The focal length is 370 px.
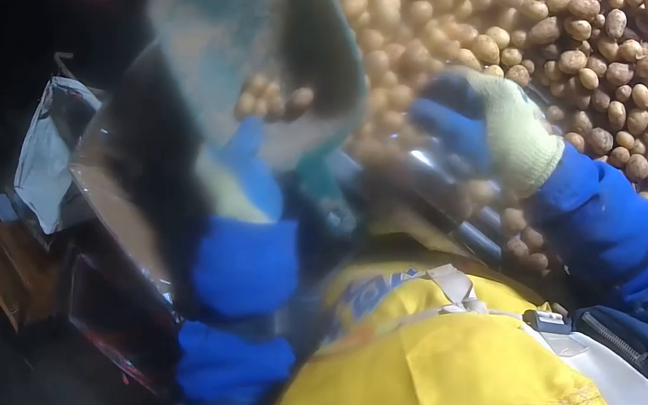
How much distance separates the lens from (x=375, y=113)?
42.1cm

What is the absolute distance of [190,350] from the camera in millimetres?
321

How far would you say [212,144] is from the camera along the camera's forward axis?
0.37 m

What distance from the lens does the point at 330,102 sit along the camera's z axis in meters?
0.38

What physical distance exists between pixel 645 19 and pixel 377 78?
357 mm

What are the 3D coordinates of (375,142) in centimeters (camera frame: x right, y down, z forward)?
(6.0, -7.0, 42.5)

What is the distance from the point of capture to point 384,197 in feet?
1.43

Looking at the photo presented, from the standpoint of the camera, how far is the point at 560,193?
245 millimetres

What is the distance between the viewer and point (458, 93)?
283mm

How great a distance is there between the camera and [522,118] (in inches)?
10.02

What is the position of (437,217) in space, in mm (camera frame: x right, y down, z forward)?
(138, 20, 432)

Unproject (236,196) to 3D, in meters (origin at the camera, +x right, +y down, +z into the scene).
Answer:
(-0.083, -0.004, 0.344)

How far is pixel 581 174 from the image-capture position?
9.46 inches
